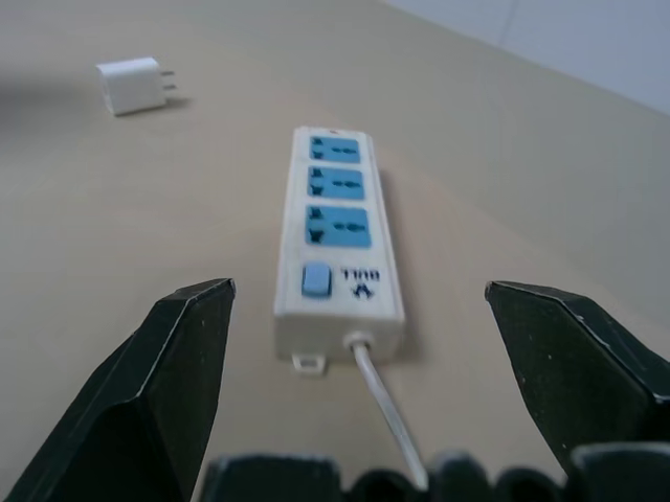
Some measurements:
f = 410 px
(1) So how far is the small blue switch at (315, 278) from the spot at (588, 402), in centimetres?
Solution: Approximately 11.8 cm.
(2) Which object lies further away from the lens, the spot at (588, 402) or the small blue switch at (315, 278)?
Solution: The small blue switch at (315, 278) is farther.
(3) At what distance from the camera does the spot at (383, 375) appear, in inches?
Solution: About 7.2 in from the camera.
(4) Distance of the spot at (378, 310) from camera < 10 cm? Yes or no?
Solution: no
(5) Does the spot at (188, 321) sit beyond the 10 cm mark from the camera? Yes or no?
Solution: no
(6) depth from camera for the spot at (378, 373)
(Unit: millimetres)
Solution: It's roughly 183 mm from the lens.
